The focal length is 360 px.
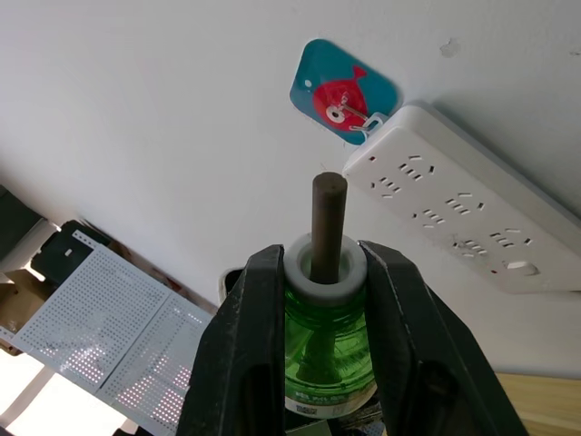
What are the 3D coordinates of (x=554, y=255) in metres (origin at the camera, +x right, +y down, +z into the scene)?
(0.156, 0.023, 0.212)

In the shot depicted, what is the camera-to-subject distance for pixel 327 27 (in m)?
0.187

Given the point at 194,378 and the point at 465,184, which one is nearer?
the point at 194,378

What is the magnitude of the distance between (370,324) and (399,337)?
18 millimetres

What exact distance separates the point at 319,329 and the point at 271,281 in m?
0.020

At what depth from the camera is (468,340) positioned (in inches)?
2.52

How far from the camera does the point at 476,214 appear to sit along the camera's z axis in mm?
211

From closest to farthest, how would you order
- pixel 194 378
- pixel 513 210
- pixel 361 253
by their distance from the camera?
pixel 194 378, pixel 361 253, pixel 513 210

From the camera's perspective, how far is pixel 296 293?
83 millimetres

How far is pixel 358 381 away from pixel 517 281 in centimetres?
21.1

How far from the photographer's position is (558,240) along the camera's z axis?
0.665 ft

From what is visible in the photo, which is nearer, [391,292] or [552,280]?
[391,292]

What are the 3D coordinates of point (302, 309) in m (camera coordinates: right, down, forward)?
(0.002, 0.022, 0.084)

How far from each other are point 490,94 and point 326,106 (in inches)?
3.74

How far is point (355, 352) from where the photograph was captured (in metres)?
0.088

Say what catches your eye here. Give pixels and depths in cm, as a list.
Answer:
- dark wick (328, 222): 7.6 cm

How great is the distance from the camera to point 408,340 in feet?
0.203

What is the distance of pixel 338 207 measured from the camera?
74 mm
